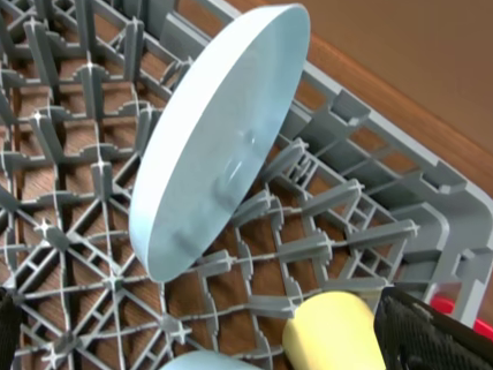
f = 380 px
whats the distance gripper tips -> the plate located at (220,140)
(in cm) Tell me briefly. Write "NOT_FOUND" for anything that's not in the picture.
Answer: About 19.3 centimetres from the plate located at (220,140).
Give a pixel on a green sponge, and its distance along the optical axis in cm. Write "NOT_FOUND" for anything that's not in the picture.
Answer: NOT_FOUND
